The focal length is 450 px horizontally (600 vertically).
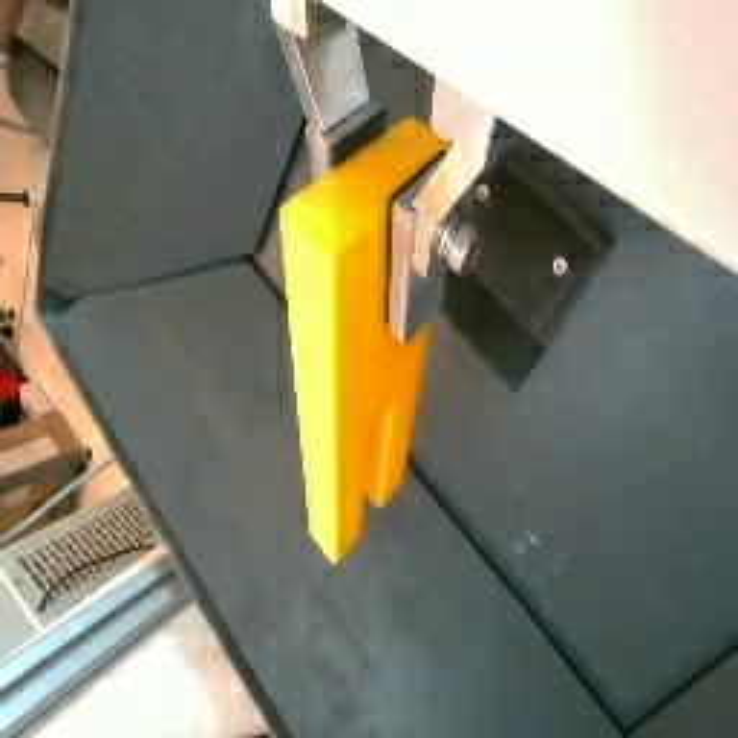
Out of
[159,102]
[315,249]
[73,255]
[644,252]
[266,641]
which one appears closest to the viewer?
[315,249]

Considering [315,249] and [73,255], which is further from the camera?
[73,255]

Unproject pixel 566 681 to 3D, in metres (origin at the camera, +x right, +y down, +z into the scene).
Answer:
(0.176, 0.200, 0.380)

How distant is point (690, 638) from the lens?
0.343m

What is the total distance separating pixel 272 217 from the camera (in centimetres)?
49.9

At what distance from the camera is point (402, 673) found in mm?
387

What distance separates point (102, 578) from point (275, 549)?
35.47 inches

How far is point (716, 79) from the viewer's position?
56 millimetres

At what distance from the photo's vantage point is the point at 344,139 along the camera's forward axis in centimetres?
12.5

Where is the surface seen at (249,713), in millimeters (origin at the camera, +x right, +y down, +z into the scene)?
(-116, 269, 464)

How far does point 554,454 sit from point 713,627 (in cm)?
14.2

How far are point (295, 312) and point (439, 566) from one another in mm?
327

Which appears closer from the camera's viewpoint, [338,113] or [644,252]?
[338,113]

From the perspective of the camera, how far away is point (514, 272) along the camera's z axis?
0.367m

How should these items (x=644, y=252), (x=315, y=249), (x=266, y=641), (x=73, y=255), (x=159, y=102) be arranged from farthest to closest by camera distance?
(x=73, y=255) > (x=159, y=102) > (x=266, y=641) > (x=644, y=252) > (x=315, y=249)

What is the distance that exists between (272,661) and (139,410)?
234 millimetres

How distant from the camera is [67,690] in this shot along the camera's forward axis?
382 mm

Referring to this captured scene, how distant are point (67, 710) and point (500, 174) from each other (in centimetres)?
50.3

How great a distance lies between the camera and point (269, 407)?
464 millimetres

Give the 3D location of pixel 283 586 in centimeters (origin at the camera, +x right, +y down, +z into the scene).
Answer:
(-7.0, 15.0, 41.2)

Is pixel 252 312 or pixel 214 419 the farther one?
pixel 252 312

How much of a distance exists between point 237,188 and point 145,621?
0.339m

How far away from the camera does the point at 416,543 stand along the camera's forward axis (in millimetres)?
418
